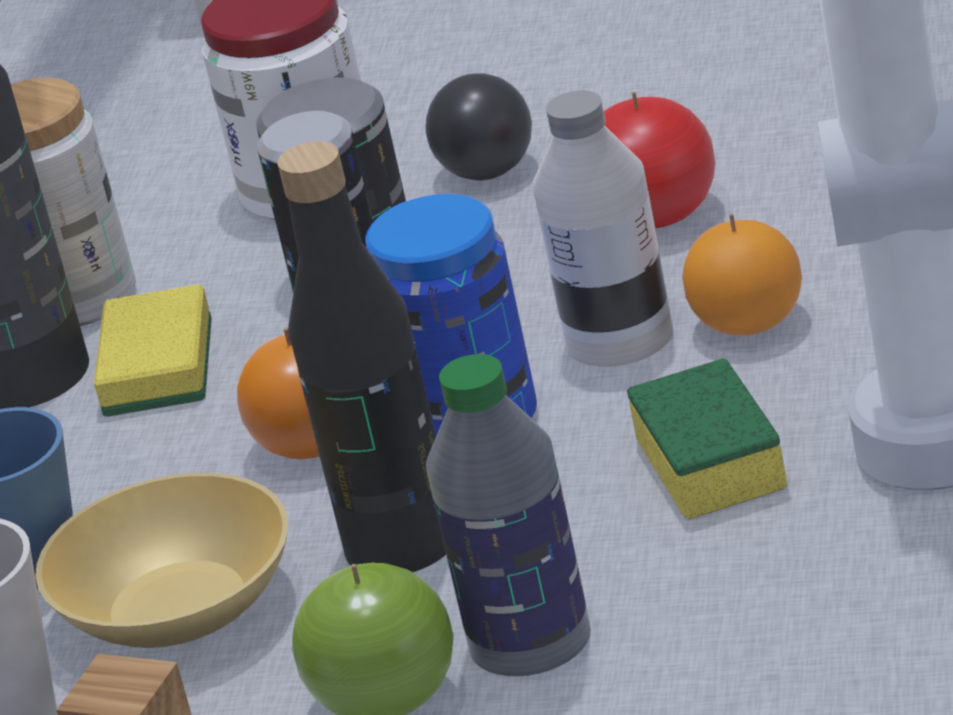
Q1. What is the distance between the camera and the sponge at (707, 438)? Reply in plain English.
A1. Estimated at 1.86 m.

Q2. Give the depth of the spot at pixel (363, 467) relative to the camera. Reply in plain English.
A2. About 1.83 m.

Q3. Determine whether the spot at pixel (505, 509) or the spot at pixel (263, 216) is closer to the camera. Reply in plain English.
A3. The closer one is the spot at pixel (505, 509).

